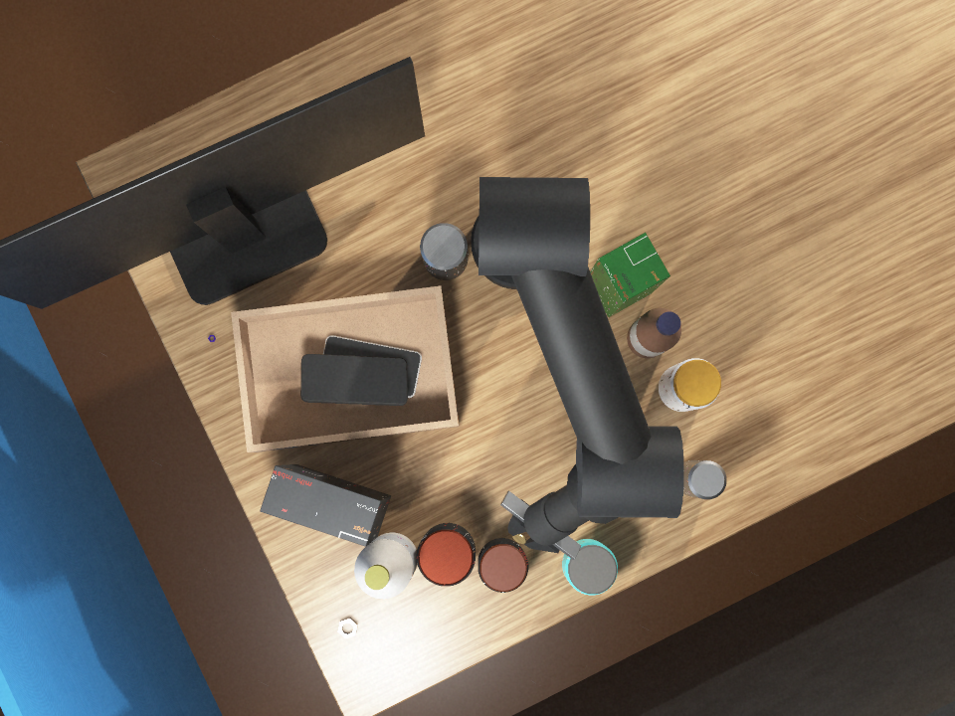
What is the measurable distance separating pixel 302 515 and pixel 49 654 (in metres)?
0.450

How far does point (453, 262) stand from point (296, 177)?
24.2 centimetres

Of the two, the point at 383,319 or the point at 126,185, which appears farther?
the point at 383,319

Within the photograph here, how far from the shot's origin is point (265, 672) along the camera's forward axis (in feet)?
8.551

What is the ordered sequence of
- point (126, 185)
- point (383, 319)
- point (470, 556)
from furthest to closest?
point (383, 319) → point (470, 556) → point (126, 185)

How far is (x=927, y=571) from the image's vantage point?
6.966 ft

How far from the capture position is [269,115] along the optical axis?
201.4cm

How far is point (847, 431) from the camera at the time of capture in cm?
198.1

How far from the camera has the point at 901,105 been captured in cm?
201.5

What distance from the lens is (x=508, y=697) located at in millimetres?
2603

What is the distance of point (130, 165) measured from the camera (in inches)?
79.07

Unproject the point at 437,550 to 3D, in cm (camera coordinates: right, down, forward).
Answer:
(-5.5, 26.2, 184.0)

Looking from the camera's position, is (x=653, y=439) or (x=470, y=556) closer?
(x=653, y=439)

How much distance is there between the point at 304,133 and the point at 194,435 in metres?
1.123

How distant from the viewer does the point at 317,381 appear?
1.930m

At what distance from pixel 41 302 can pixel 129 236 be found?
220mm

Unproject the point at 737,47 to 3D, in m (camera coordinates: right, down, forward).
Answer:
(0.389, -0.464, 2.021)
